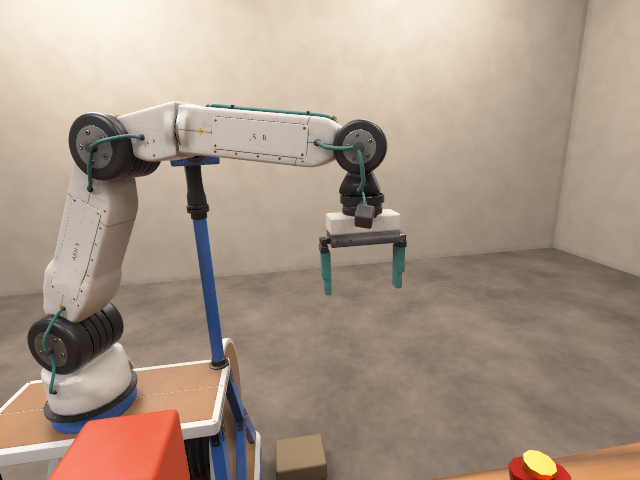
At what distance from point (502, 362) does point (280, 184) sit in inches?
104.91

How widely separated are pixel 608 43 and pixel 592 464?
465.4 centimetres

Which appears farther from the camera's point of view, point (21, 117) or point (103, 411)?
point (21, 117)

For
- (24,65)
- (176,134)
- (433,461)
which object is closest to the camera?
(176,134)

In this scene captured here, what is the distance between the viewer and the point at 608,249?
3743mm

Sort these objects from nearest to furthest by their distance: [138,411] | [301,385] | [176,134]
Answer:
[176,134] → [138,411] → [301,385]

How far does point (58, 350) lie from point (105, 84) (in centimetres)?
349.1

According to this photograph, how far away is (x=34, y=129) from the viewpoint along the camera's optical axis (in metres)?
3.29

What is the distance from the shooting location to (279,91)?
3523 millimetres

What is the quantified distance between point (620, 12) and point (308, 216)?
12.486 ft

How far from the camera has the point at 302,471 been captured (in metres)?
1.44

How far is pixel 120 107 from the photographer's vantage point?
3.35m

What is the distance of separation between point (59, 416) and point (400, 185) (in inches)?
146.71

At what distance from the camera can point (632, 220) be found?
3.47m

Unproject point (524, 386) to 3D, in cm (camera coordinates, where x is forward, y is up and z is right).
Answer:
(197.8, -85.7, 119.6)

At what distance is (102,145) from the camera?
1.801 feet

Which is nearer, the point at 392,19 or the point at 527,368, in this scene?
the point at 527,368

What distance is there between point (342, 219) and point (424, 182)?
147.48 inches

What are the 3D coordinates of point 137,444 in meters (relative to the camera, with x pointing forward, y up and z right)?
(0.475, -0.287, -0.256)

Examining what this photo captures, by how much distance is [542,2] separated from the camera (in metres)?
3.68

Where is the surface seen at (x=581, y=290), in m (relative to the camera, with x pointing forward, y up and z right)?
(3.189, -0.476, 2.466)

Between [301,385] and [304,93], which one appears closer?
[301,385]

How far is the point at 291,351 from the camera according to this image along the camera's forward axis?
7.930ft
